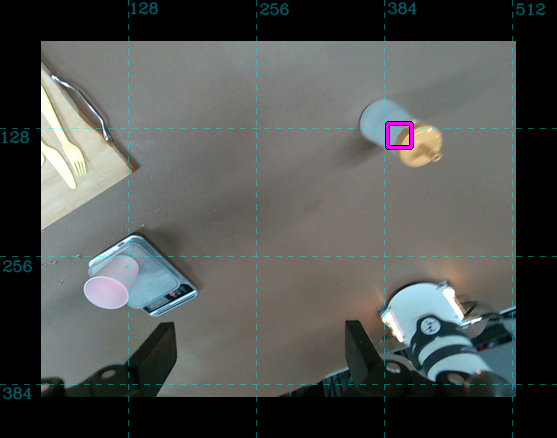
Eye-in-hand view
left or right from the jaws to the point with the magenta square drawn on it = right
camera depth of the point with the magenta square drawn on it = 0.359 m
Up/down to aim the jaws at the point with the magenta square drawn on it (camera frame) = up
